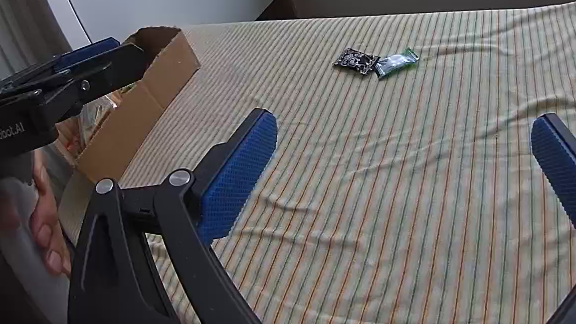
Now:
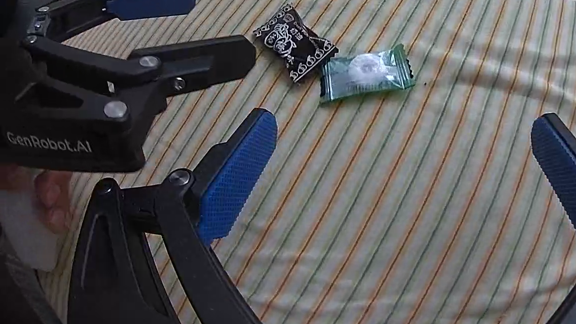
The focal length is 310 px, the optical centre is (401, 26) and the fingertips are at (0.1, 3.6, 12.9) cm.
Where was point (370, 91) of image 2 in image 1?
[400, 67]
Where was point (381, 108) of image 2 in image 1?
[407, 72]
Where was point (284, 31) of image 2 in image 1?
[351, 56]
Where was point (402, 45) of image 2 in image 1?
[409, 48]
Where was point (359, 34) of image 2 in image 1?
[387, 50]
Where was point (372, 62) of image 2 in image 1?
[398, 56]
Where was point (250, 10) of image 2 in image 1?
[326, 57]
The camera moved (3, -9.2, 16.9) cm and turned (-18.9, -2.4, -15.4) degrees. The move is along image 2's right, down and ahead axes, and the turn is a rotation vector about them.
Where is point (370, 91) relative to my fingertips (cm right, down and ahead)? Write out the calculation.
In image 1: (400, 67)
Lens distortion: small
With the camera's turn undone = (400, 67) rotated by (18.9, 2.4, 15.4) degrees = (416, -35)
Shift in y = -35 - 91 = -126 px
Pixels from centre = -35 - 26 = -61 px
Depth = (focal length * move down - pixels from centre * move ahead) / shift = (310 * (-9.2) - (-61) * 16.9) / (-126) = (-2852 - (-1030.9)) / (-126) = -1821.1 / (-126) = 14.5 cm
Right of the camera = (x - centre x) * depth / focal length = (370 - 401) * 14.5 / 310 = -1.4 cm
Down from the camera = (y - centre y) * depth / focal length = (91 - 26) * 14.5 / 310 = 3.0 cm
From the fingertips = (right, down, depth) - fingertips = (-1.4, 3.0, 14.5) - (0.1, 3.6, 12.9) = (-1.5, -0.6, 1.6) cm
Between the fingers? no
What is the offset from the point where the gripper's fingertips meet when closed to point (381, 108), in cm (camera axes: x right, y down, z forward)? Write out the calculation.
In image 1: (407, 72)
Lens distortion: small
With the camera's turn undone = (407, 72) rotated by (18.9, 2.4, 15.4) degrees = (421, -28)
Shift in y = -28 - 108 = -136 px
Pixels from centre = -28 - 26 = -54 px
Depth = (focal length * move down - pixels from centre * move ahead) / shift = (310 * (-9.2) - (-54) * 16.9) / (-136) = (-2852 - (-912.6)) / (-136) = -1939.4 / (-136) = 14.3 cm
Right of the camera = (x - centre x) * depth / focal length = (381 - 401) * 14.3 / 310 = -0.9 cm
Down from the camera = (y - centre y) * depth / focal length = (108 - 26) * 14.3 / 310 = 3.8 cm
From the fingertips = (right, down, depth) - fingertips = (-0.9, 3.8, 14.3) - (0.1, 3.6, 12.9) = (-1.0, 0.2, 1.4) cm
Between the fingers? maybe
